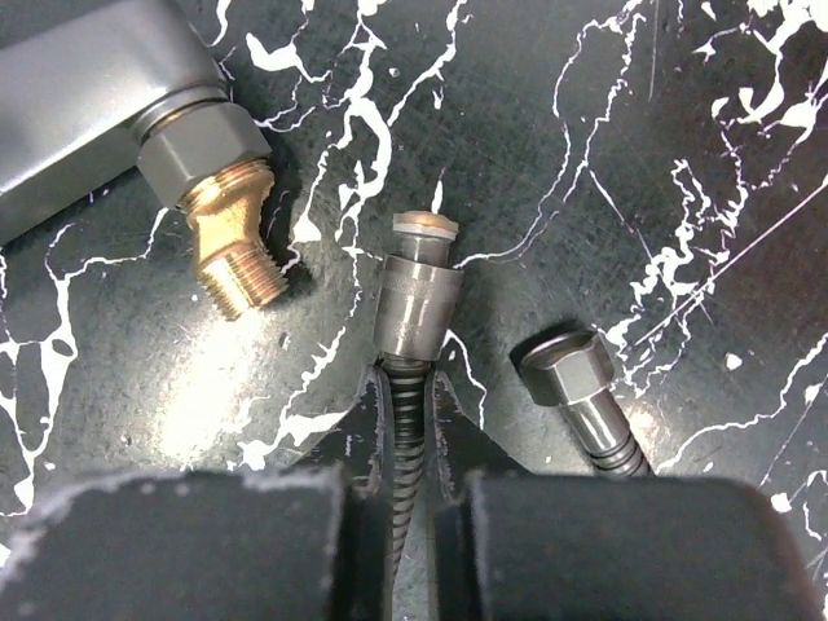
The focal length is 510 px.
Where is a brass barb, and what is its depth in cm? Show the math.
Pixel: (237, 271)
Endpoints: (222, 171), (253, 307)
Size in the image = √((253 − 222)² + (307 − 171)²) = 139 px
Physical size ≈ 3.4 cm
Depth = focal length × physical size / size in the image = 510 × 3.4 / 139 = 12.5 cm
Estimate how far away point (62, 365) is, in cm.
15.2
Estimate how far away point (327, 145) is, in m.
0.146
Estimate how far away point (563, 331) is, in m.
0.152
